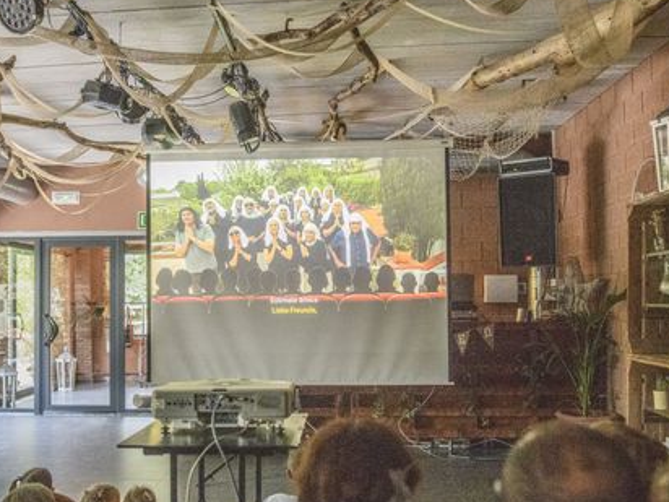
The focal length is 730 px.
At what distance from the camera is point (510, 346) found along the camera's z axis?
234 inches

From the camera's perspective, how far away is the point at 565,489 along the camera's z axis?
0.86 metres

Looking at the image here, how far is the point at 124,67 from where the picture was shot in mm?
4266

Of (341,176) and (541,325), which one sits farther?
(541,325)

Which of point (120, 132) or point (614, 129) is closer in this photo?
point (614, 129)

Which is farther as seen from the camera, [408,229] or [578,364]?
[578,364]

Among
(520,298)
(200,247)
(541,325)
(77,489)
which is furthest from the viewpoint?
(520,298)

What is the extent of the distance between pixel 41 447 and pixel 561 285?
4.68 metres

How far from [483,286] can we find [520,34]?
3.27 m

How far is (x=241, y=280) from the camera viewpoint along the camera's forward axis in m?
3.99

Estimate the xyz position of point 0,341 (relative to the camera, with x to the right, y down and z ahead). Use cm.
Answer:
(-387, 105, 826)

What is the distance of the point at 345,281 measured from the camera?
4.07 metres

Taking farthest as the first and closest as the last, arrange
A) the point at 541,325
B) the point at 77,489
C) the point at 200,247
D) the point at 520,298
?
the point at 520,298
the point at 541,325
the point at 77,489
the point at 200,247

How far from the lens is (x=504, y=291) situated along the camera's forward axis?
279 inches

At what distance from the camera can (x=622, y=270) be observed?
17.7ft

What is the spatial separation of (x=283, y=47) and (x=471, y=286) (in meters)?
4.06

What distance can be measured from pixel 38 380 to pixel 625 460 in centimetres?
807

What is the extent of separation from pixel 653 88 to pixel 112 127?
4336 millimetres

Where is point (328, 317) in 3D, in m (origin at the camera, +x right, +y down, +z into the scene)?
(-0.03, 0.38, 4.09)

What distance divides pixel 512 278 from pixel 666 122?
10.3 ft

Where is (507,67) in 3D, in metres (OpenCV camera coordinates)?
(1.04, -1.10, 4.51)

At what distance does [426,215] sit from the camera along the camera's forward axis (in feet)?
13.6

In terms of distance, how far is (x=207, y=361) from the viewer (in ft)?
13.2
